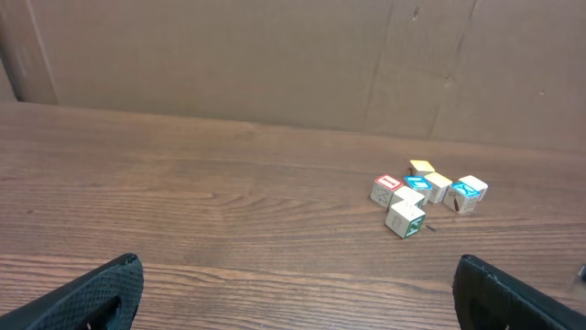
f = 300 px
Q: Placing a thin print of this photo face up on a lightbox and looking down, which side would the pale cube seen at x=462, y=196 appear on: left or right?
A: Right
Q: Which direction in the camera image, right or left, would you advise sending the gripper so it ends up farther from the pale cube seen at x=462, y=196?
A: Left
